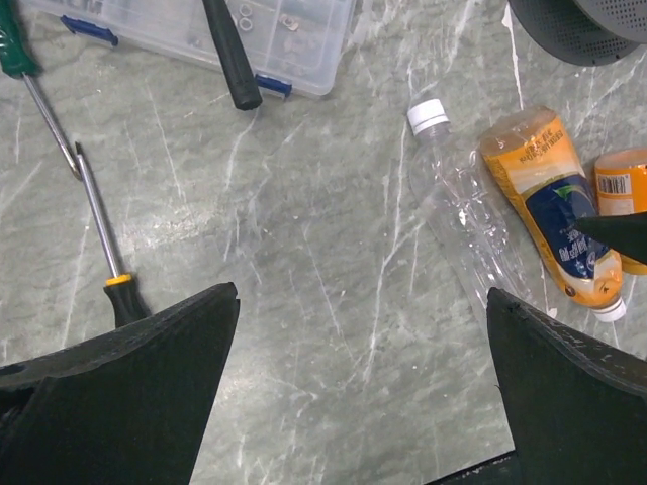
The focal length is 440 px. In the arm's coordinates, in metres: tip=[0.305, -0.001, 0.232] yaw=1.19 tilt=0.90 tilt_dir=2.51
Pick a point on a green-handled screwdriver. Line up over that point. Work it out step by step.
Green-handled screwdriver: at (14, 60)
Spot straight below the gripper: (293, 258)
Gap right in the image ≈ -0.183 m
Gap up in the image ≈ 0.132 m
Image right, in the arm's axes = (cos(yaw), sin(yaw)) = (cos(1.19), sin(1.19)) = (0.372, 0.928)
Image up, in the arm's axes = (-sin(yaw), cos(yaw)) = (-0.928, 0.372)
Move = gap right * image right + gap up * image up = -0.183 * (0.372, 0.928) + 0.132 * (-0.928, 0.372) = (-0.191, -0.121) m
New position = tip + move = (0.305, -0.001) + (-0.191, -0.121) = (0.114, -0.122) m
Distance to move = sqrt((-0.191)^2 + (-0.121)^2) = 0.226 m
Lined up already (within 0.02 m)? 0.226 >= 0.02, so no
